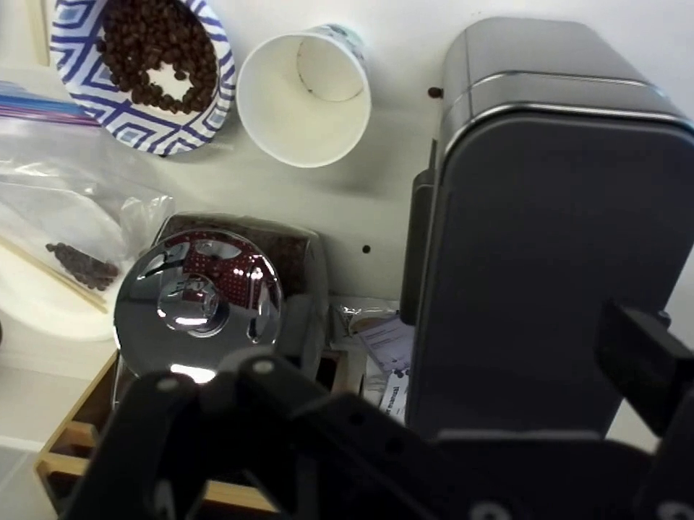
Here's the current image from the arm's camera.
For this image, determine the depth of point (1, 484). (Unit: centimetres) Answer in JSON. Answer: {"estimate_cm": 59.8}
Which is the more faraway one, point (139, 492) or point (308, 250)? Answer in JSON. Answer: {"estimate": "point (308, 250)"}
Point (609, 306): how much farther than point (316, 477)? (Unit: centimetres) Answer in JSON. Answer: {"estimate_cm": 5.6}
How far back from the lens is point (113, 287)? (Unit: centimetres) Answer in JSON. Answer: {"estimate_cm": 60.5}
